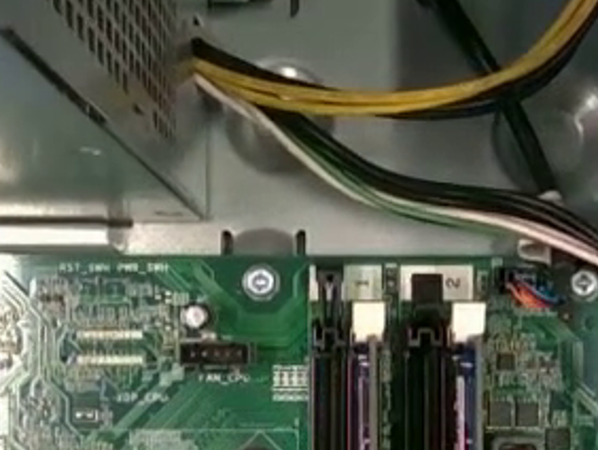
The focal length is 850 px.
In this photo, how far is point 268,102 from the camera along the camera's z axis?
17.8 cm

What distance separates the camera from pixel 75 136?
118 mm

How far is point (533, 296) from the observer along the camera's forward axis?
0.186 metres

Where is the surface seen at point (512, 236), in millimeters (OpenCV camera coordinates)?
(48, 3, 188)

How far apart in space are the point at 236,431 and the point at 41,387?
45 mm

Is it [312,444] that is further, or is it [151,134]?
[312,444]

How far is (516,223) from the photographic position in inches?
7.29

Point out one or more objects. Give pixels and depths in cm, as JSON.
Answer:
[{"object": "motherboard", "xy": [179, 431], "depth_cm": 18.6}]

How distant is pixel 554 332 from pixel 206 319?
0.256 ft

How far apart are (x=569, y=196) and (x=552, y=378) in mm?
42

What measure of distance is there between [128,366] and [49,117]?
93 mm

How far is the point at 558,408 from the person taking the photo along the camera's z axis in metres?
0.182

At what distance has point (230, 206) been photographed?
201 mm

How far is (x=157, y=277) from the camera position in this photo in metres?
0.192

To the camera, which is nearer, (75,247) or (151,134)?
(151,134)

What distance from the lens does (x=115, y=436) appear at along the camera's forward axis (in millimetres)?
186

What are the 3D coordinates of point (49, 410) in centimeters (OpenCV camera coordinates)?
(-5.6, 4.2, 18.7)
